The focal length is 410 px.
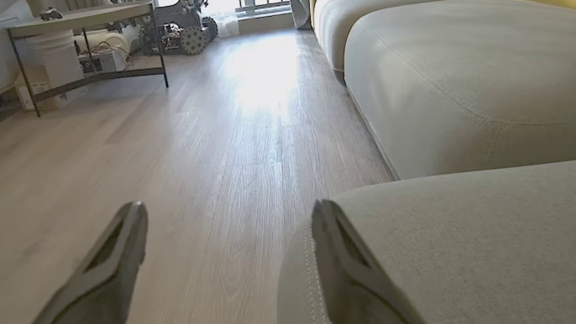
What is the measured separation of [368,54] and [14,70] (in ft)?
6.320

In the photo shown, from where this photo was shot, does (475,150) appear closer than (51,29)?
Yes

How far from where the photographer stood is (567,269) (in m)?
0.307

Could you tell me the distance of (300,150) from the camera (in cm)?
135.8

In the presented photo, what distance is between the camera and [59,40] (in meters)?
2.102

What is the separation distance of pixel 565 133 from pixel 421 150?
0.760 ft

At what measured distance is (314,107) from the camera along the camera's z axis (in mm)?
1698

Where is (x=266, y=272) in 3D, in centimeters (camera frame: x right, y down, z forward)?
(-4.6, 22.4, 85.9)

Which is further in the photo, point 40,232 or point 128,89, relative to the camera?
point 128,89

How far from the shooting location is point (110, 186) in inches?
49.53

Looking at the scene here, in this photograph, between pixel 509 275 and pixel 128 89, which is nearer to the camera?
pixel 509 275

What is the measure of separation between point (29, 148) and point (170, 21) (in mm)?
1806

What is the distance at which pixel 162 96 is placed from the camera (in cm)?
213.7

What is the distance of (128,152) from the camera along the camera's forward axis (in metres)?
1.489

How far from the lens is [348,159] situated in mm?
1270

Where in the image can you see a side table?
(106, 16)

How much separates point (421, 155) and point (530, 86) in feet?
0.660

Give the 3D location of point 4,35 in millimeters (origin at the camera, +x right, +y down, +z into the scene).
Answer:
(-1506, -674, 2002)
